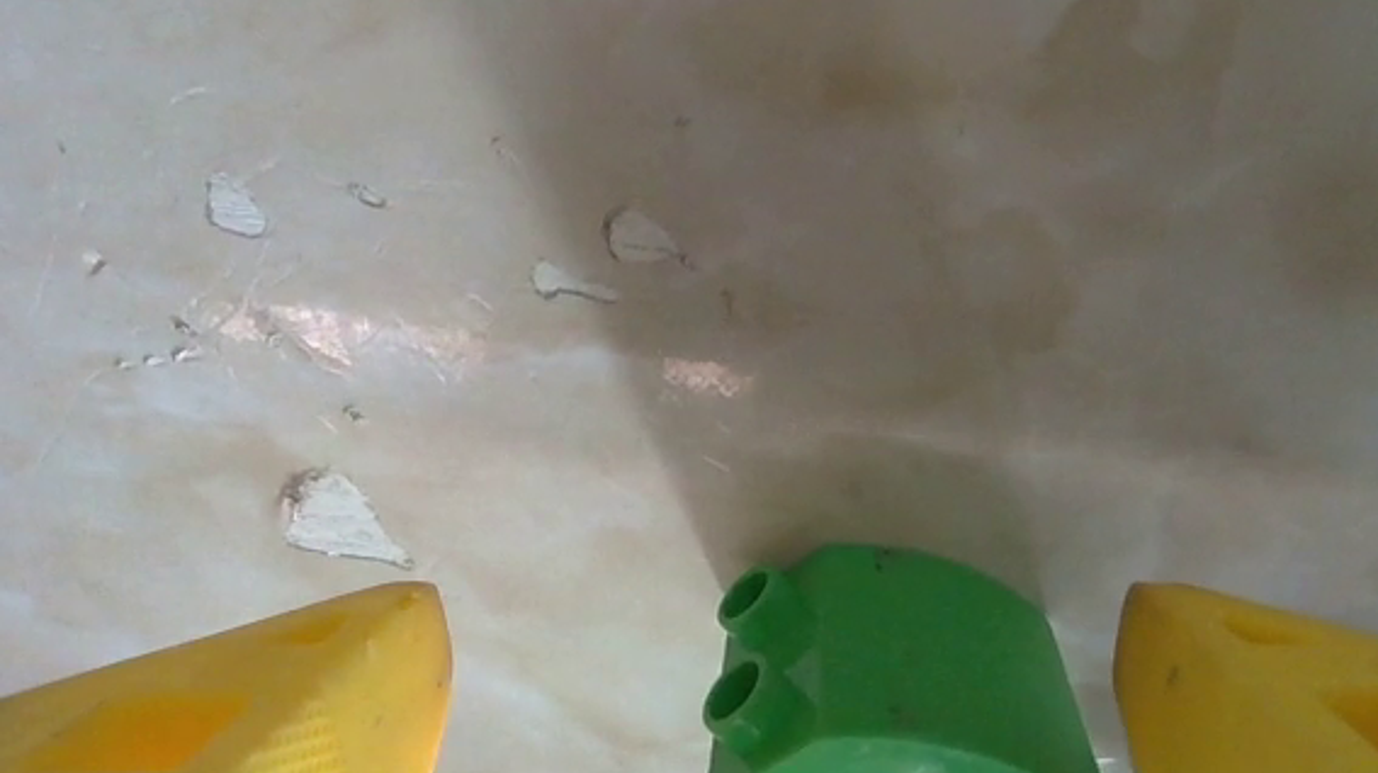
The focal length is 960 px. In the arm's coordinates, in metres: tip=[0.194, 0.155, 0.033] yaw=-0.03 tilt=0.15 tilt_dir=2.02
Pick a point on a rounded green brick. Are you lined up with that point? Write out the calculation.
Rounded green brick: pixel (900, 698)
Going straight down, the gripper lands at: (797, 484)
Offset right in the image: about 0.012 m
Offset up in the image: about -0.010 m
Image right, in the arm's axes = (cos(yaw), sin(yaw)) = (cos(-0.03), sin(-0.03)) = (1.000, -0.030)
Image up, in the arm's axes = (-sin(yaw), cos(yaw)) = (0.030, 1.000)
Move = offset right * image right + offset up * image up = 0.012 * (1.000, -0.030) + (-0.010) * (0.030, 1.000) = (0.012, -0.010) m
Target = tip + move = (0.194, 0.155) + (0.012, -0.010) = (0.206, 0.145) m
Distance to move = sqrt(0.012^2 + (-0.010)^2) = 0.016 m
Lined up (within 0.02 m)? 0.016 < 0.02, so yes
